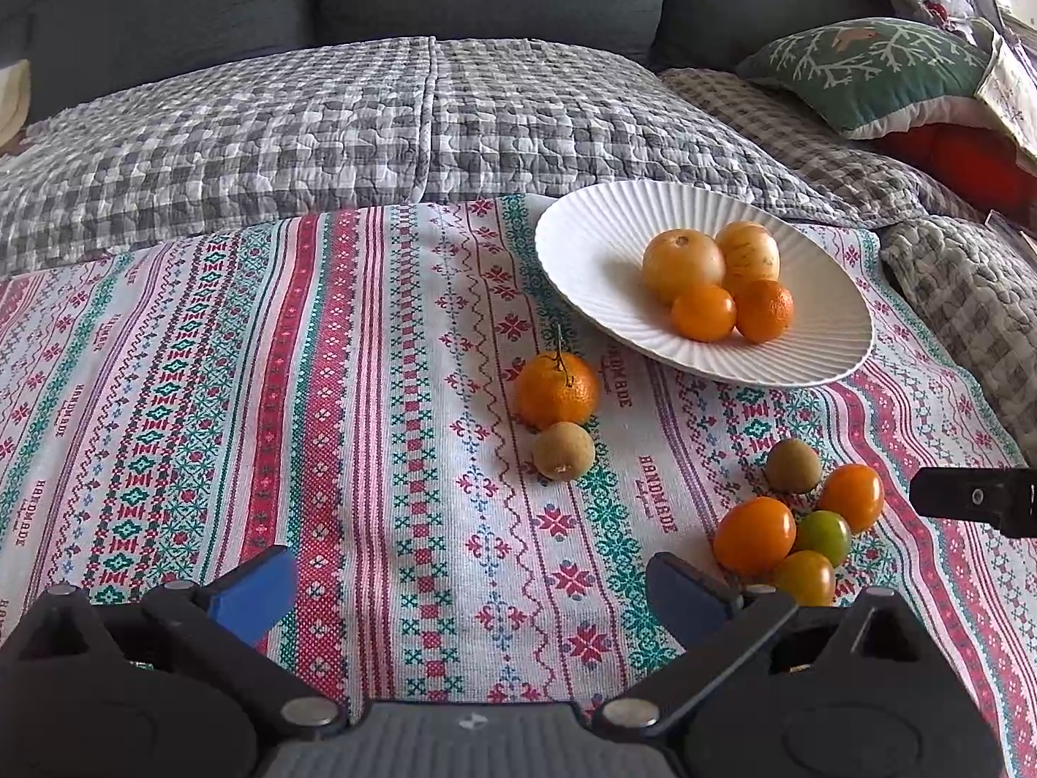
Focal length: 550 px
The small brown fruit measures 2.7 cm across.
The z-distance from the camera to the white ribbed plate is 31.5 cm.
As the crow flies, the small brown fruit seen at (562, 449) to the green cushion seen at (860, 70) is 59.3 cm.
In terms of distance to the camera, between the green cushion and the small brown fruit the larger belongs to the green cushion.
The distance between the camera and the mandarin comes out to 23.6 cm.
